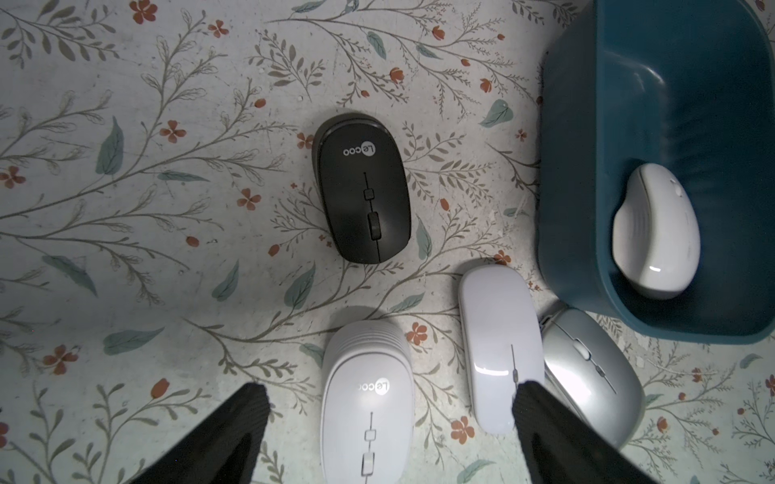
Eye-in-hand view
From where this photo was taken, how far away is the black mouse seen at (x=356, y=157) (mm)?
Approximately 169 mm.

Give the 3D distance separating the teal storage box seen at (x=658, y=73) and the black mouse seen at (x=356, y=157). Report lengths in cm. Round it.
Roughly 31 cm in a straight line.

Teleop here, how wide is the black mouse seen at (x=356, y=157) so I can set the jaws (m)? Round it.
I'd put it at 0.06 m.

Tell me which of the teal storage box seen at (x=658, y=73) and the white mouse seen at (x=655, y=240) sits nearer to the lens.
The white mouse is closer.

